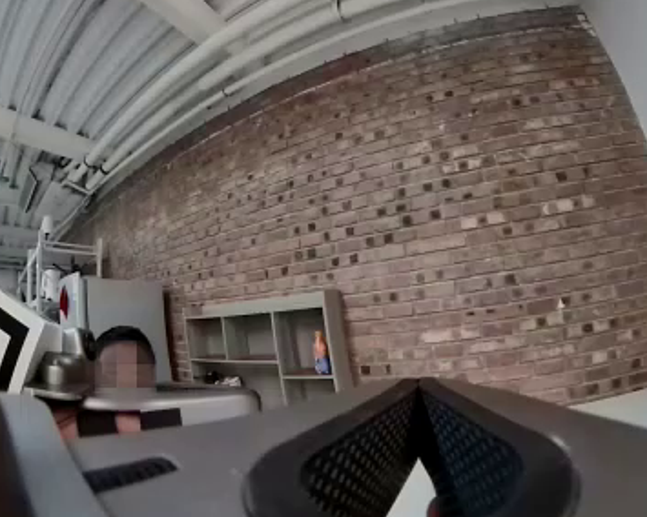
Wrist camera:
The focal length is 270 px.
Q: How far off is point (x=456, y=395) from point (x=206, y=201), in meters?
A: ~1.876 meters
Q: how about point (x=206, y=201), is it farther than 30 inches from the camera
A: Yep
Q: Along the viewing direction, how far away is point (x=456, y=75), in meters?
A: ~0.981 meters
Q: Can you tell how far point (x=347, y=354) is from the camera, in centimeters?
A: ~112.1 centimeters
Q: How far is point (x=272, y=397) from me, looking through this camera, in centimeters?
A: ~132.0 centimeters
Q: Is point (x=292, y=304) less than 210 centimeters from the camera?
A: Yep
